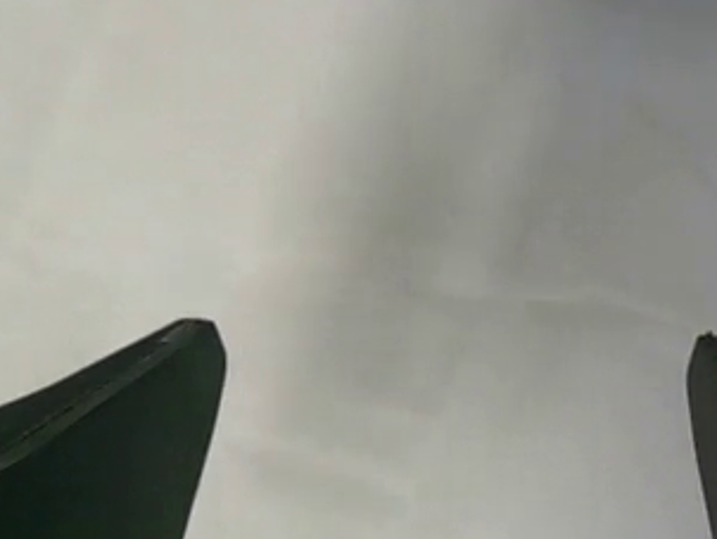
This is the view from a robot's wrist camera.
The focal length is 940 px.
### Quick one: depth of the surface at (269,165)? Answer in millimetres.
238

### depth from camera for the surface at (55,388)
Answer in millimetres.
118

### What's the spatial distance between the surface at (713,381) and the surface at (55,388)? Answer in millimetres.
88

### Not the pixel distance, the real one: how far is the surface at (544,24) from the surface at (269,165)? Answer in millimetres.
76

